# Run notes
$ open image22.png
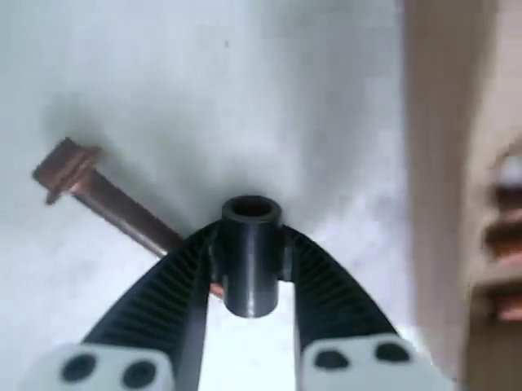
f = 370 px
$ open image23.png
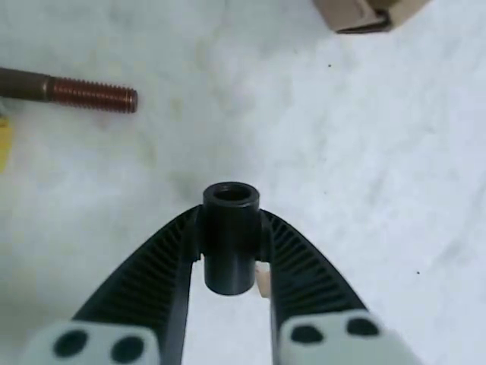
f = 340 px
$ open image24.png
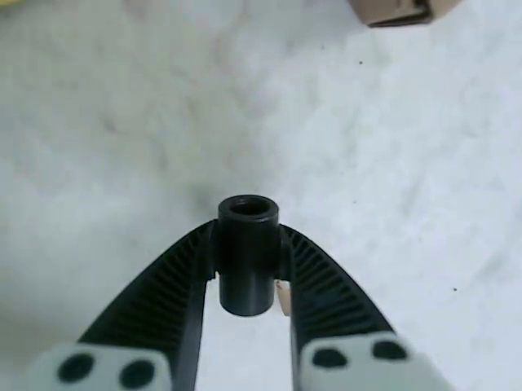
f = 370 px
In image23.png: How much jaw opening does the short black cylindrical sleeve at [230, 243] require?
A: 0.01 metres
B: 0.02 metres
B: 0.02 metres
